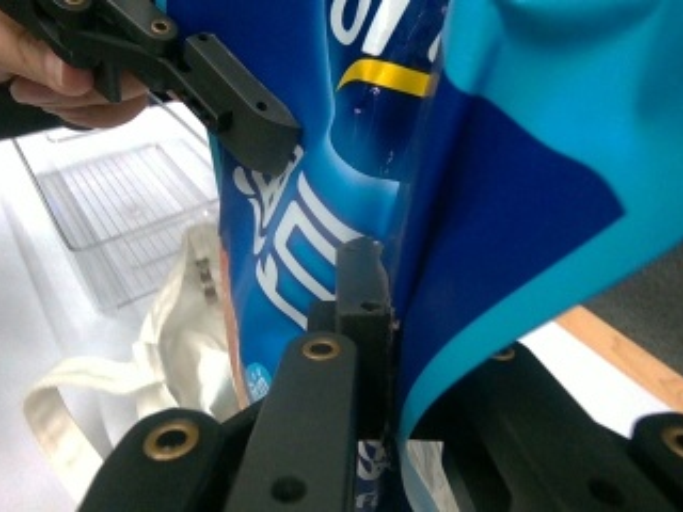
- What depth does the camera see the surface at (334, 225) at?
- Roughly 12.1 cm
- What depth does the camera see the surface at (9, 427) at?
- Roughly 32.1 cm
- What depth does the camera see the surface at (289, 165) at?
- Roughly 14.6 cm
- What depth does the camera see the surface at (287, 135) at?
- Roughly 14.0 cm
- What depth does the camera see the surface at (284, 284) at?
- Roughly 15.3 cm
